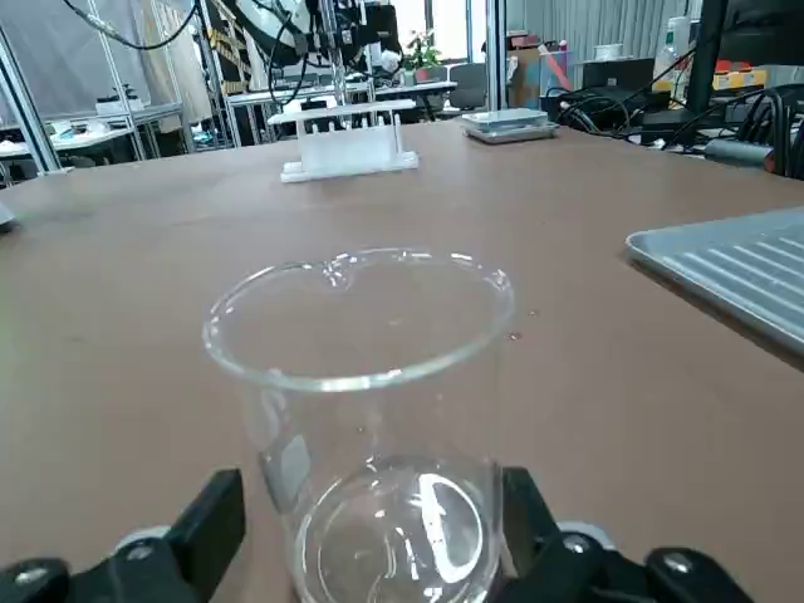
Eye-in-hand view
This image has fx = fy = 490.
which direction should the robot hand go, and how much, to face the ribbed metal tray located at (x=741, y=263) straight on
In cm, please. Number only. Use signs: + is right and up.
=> 24.5, 6.1
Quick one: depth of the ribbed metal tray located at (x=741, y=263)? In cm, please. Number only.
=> 33.9
